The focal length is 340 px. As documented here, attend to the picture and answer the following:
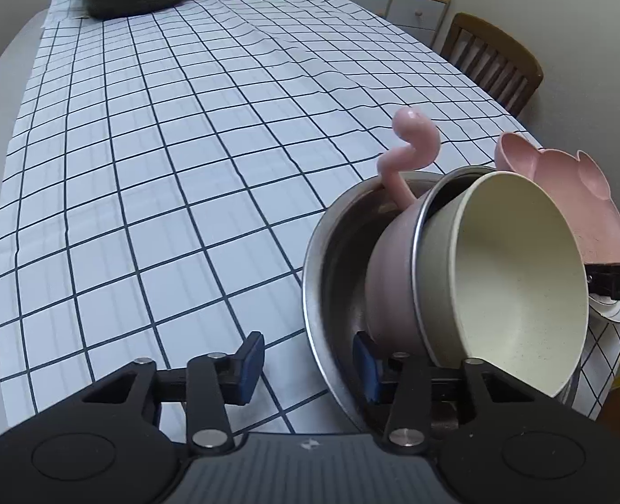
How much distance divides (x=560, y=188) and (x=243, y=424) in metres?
0.373

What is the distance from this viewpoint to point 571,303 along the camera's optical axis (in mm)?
136

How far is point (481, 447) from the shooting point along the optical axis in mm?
50

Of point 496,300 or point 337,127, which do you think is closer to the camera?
point 496,300

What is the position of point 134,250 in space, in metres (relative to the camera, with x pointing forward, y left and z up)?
(0.196, 0.114, 0.002)

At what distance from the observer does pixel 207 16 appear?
0.451 meters

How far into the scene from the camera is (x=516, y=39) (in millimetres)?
803

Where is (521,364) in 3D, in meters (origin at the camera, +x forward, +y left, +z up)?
(0.143, -0.112, -0.059)

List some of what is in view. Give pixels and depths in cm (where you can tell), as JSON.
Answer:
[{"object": "cream bowl", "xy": [514, 274], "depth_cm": 15.8}, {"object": "steel bowl", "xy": [325, 247], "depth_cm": 14.6}, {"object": "pink cup", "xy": [391, 274]}, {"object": "checked tablecloth", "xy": [156, 139], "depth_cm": 25.6}]

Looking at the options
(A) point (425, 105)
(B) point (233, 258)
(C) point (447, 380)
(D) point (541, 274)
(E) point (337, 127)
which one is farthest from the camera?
(A) point (425, 105)

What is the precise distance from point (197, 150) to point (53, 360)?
19.2cm

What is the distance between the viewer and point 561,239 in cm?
14.3

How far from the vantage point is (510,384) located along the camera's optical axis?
0.073m

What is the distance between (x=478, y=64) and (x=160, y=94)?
1138mm

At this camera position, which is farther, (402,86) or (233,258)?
(402,86)

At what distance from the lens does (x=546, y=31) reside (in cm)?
68.8

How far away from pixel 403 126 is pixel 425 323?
0.088 meters

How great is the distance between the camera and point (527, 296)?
0.513 ft
